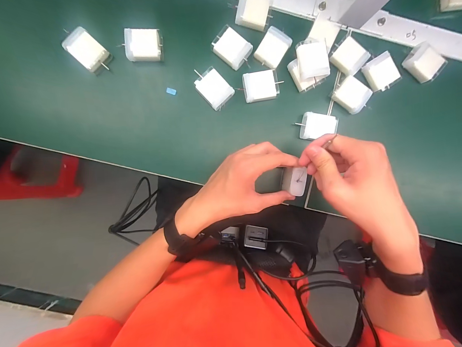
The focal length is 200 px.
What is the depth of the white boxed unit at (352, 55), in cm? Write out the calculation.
Edge pixels: (360, 44), (339, 69)
Physical span: about 5.2 cm
Span in pixels = sqrt((360 - 339)^2 + (69 - 44)^2) = 33 px
Distance from the camera = focal length * physical span / span in pixels = 200 * 5.2 / 33 = 31.5 cm
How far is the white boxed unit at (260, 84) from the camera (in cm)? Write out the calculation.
Edge pixels: (243, 88), (283, 82)
Physical span: about 6.4 cm
Span in pixels = sqrt((283 - 243)^2 + (88 - 82)^2) = 40 px
Distance from the camera = focal length * physical span / span in pixels = 200 * 6.4 / 40 = 32.0 cm
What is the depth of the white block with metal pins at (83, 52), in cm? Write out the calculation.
Edge pixels: (68, 34), (109, 69)
Physical span: about 7.9 cm
Span in pixels = sqrt((109 - 68)^2 + (69 - 34)^2) = 54 px
Distance from the camera = focal length * physical span / span in pixels = 200 * 7.9 / 54 = 29.3 cm
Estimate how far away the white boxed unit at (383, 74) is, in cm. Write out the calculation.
Edge pixels: (373, 58), (389, 88)
Physical span: about 5.3 cm
Span in pixels = sqrt((389 - 373)^2 + (88 - 58)^2) = 34 px
Distance from the camera = focal length * physical span / span in pixels = 200 * 5.3 / 34 = 31.2 cm
